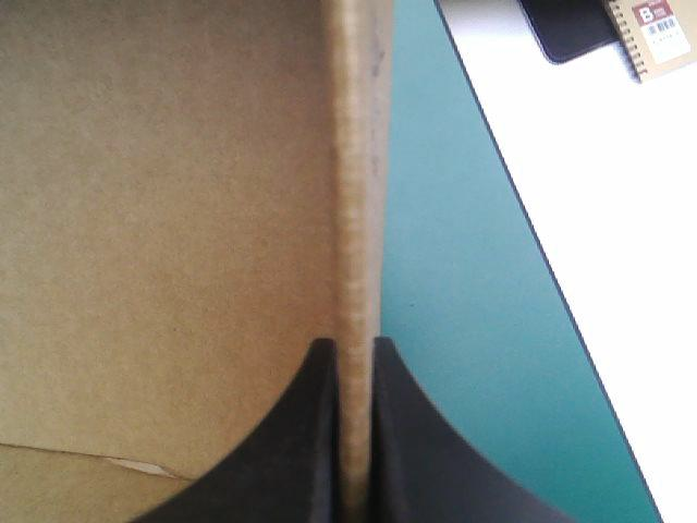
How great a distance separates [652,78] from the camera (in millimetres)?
432

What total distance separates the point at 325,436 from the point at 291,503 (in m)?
0.019

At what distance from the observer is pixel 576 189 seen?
43.9cm

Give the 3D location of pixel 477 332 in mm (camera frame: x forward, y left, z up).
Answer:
(302, -73, -54)

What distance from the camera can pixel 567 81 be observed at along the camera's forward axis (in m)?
0.446

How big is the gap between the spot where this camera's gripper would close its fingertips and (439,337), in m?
0.187

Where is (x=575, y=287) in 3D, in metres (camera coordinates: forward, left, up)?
(0.432, -0.182, -0.041)

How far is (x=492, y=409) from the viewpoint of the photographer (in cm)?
29.8

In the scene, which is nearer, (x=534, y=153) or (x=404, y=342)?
(x=404, y=342)

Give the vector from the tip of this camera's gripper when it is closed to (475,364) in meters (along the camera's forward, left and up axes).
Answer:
(0.178, -0.070, -0.039)

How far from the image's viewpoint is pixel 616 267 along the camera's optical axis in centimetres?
43.3

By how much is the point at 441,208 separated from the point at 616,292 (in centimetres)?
21.1

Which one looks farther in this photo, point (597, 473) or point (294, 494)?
point (597, 473)

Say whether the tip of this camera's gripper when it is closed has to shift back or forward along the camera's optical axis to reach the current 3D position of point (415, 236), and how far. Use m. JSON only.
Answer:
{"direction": "forward", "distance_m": 0.183}

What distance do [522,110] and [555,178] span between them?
6.2 cm

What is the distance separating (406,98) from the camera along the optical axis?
1.023ft

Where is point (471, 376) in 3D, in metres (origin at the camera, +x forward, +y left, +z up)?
(0.300, -0.069, -0.078)

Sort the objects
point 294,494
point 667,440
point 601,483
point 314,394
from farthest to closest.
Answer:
point 667,440, point 601,483, point 314,394, point 294,494

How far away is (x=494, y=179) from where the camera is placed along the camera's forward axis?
1.014 ft

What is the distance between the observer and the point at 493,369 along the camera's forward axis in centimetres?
30.0

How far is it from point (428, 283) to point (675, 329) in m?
0.249

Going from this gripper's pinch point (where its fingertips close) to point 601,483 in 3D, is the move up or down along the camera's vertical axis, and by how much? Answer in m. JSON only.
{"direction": "down", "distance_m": 0.103}

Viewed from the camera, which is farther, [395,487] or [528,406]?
[528,406]

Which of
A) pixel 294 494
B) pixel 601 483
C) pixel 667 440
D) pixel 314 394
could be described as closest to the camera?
pixel 294 494

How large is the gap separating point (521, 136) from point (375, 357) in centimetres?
38.0

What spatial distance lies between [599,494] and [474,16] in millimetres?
359

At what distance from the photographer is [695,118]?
437 mm
